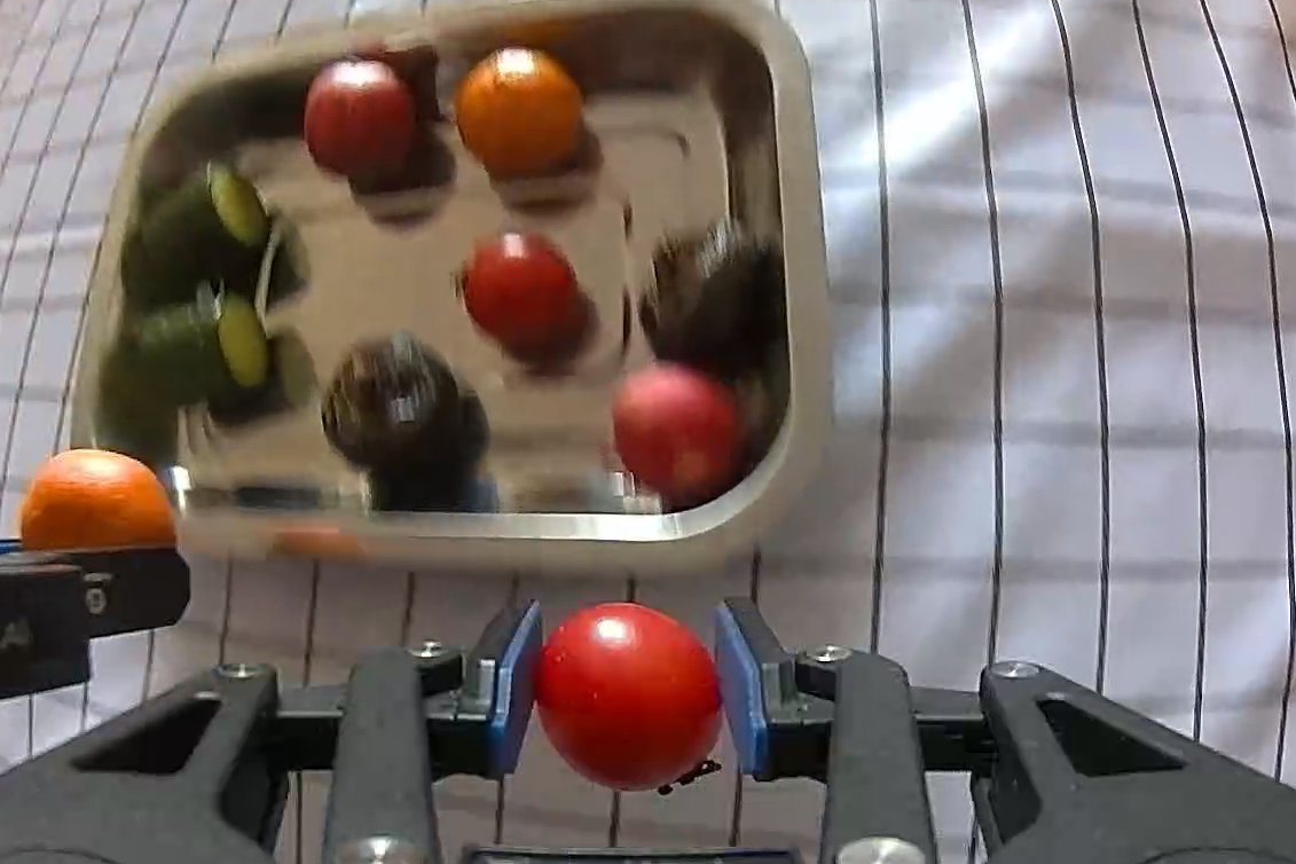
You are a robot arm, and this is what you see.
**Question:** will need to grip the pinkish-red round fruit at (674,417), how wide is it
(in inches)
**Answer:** 1.4in

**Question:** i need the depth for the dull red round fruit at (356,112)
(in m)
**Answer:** 0.266m

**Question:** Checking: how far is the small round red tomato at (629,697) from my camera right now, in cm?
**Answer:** 11.2cm

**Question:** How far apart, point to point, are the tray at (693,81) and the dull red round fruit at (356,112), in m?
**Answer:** 0.115m

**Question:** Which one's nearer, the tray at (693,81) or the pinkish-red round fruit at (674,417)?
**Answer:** the pinkish-red round fruit

